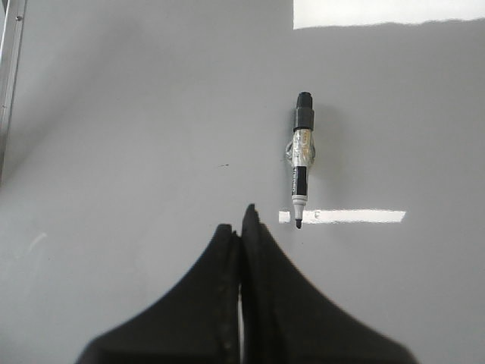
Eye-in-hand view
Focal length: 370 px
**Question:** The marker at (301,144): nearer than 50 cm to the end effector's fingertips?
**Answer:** Yes

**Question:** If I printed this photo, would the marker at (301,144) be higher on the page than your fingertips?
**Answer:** Yes

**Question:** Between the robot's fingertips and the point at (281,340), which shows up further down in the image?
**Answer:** The point at (281,340)

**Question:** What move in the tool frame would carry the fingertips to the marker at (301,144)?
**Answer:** Right: 6.1 cm, then down: 3.5 cm, then forward: 24.9 cm

